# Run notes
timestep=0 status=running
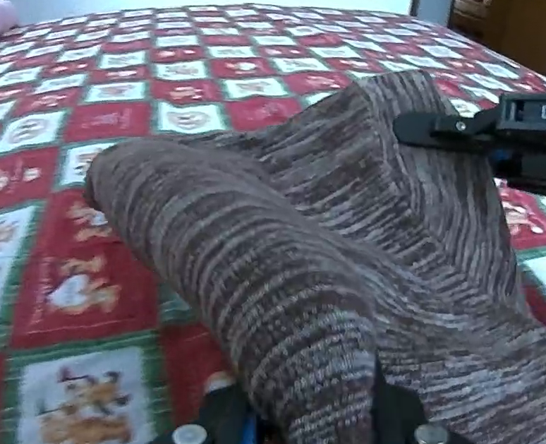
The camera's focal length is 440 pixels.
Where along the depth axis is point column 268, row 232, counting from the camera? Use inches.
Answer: about 4.8 in
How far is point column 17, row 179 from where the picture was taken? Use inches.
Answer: about 14.5 in
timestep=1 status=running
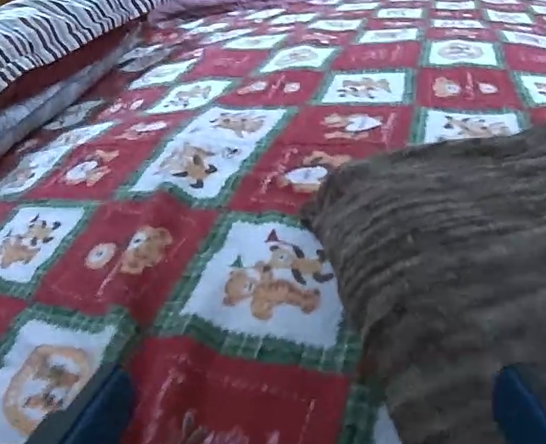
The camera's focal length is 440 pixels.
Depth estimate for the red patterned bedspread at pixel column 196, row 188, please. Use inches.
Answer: about 11.0 in
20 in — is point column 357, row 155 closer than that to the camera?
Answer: yes
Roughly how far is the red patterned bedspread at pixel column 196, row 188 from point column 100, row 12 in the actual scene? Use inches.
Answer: about 17.7 in
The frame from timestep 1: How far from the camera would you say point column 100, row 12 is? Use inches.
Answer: about 21.7 in
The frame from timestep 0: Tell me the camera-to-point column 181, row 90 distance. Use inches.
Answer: about 22.4 in
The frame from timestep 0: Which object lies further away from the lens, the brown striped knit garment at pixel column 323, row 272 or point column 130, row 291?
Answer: point column 130, row 291
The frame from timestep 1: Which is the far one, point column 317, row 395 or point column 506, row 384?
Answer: point column 317, row 395
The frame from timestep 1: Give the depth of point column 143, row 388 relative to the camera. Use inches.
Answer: about 6.2 in
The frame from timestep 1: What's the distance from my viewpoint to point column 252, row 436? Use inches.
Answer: about 5.5 in
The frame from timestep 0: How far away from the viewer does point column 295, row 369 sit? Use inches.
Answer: about 3.7 in
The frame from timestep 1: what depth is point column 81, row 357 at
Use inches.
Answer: about 6.9 in
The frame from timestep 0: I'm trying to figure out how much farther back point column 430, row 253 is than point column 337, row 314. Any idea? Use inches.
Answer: about 3.1 in
